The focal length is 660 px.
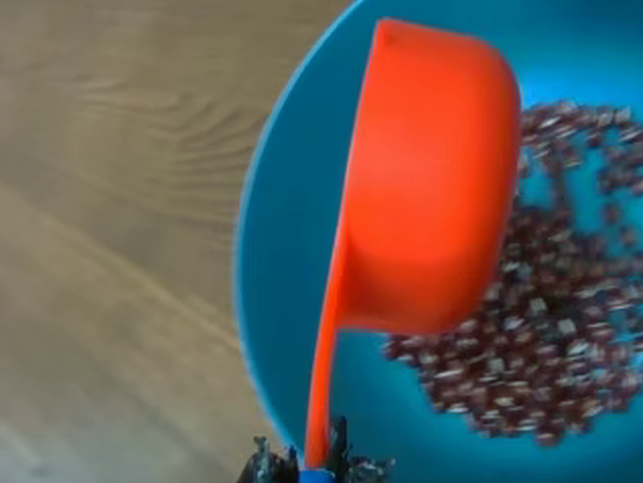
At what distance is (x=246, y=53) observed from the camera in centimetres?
42.0

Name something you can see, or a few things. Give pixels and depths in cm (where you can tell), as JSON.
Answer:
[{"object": "scoop", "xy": [429, 171]}, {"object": "beans", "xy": [579, 325], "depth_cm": 20.3}]

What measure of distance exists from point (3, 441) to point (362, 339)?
1.328 feet

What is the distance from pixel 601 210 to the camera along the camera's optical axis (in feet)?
0.682

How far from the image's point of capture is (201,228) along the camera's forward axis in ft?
1.340

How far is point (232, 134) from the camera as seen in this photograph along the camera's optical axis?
0.411m

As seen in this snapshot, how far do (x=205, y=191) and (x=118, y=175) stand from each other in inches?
4.25

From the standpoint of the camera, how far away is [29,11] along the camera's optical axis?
68.2 centimetres

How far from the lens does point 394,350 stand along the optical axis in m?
0.237

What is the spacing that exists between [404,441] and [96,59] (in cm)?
46.1

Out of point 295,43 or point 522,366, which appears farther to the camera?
point 295,43

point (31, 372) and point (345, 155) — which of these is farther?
point (31, 372)

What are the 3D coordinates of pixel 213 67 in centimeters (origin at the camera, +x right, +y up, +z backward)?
(-7.1, 11.5, -43.8)

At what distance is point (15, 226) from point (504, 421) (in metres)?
0.506

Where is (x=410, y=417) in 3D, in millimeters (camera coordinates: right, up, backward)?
(30, -59, -221)

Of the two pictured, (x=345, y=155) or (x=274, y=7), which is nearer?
(x=345, y=155)

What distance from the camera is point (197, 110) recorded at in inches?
17.31

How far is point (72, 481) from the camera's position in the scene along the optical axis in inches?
17.45
